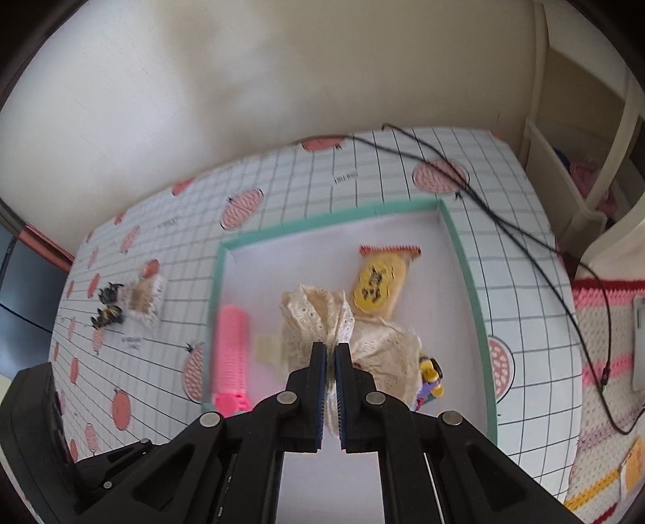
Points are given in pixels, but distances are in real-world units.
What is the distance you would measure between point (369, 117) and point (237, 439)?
0.447m

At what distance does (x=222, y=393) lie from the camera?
7.16 inches

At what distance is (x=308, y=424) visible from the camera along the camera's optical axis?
0.072 m

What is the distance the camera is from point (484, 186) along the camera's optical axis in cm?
22.5

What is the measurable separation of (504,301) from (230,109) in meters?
0.494

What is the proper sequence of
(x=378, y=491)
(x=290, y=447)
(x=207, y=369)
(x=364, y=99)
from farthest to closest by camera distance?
(x=364, y=99) > (x=207, y=369) > (x=378, y=491) > (x=290, y=447)

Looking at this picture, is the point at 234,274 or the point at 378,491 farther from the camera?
the point at 234,274

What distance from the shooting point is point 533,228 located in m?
0.189

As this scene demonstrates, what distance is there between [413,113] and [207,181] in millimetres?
373

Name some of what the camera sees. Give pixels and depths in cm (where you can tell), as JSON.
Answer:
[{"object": "yellow snack packet", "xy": [379, 284], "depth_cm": 18.2}, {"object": "cream lace scrunchie", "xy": [319, 315]}, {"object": "small multicoloured toy", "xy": [429, 373], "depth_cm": 13.9}, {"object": "black cable", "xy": [504, 226]}]

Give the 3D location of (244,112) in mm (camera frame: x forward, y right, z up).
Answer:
(349, -149, 308)

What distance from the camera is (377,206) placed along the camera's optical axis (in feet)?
0.708

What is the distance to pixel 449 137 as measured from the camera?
10.56 inches

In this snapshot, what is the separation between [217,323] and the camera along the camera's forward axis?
22.2 cm

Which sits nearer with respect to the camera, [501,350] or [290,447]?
[290,447]

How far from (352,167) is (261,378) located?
0.263m

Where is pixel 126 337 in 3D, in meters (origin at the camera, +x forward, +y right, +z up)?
(0.289, -0.315, -0.085)

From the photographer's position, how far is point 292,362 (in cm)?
14.2
